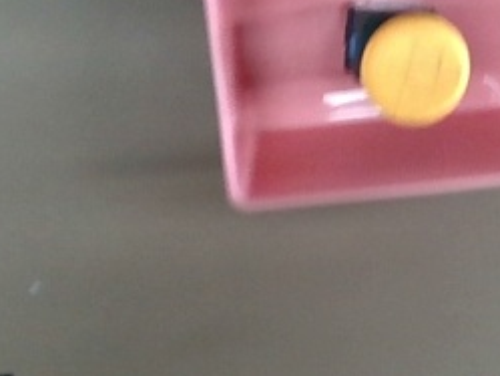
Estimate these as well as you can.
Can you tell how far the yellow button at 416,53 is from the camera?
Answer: I'd say 0.274m.
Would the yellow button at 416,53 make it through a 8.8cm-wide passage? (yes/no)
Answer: Yes.
